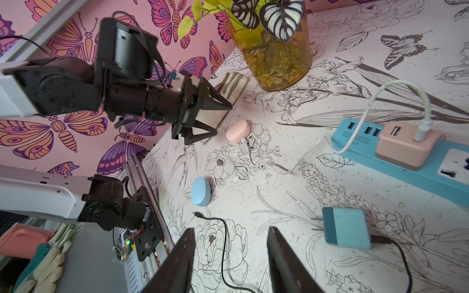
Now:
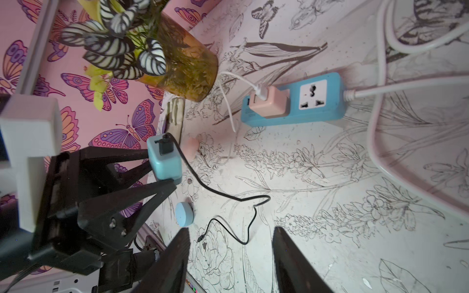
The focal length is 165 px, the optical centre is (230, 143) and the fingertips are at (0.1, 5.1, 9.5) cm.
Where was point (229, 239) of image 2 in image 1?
[249, 252]
